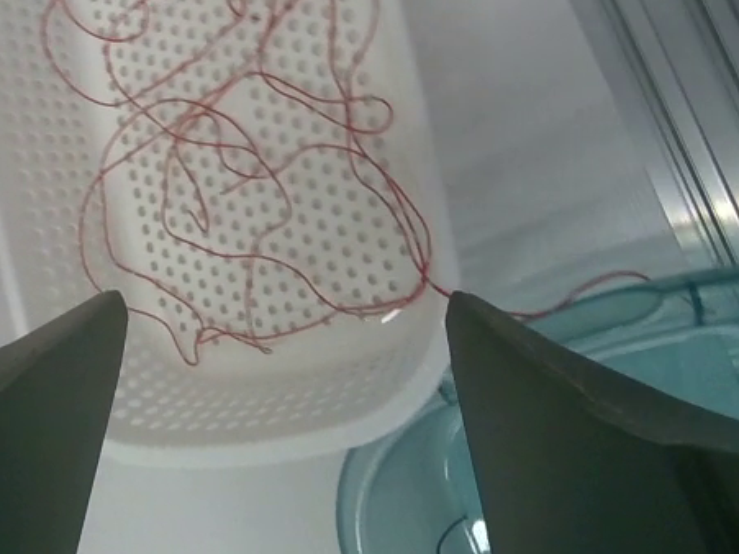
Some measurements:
With the gripper as reference, the basket at (195, 122) sits to the left.
The distance separating the blue tray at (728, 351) from the fingertips is 0.255 m.
Along where the gripper points, the separation between its tips and the basket at (195, 122) is 0.220 m.
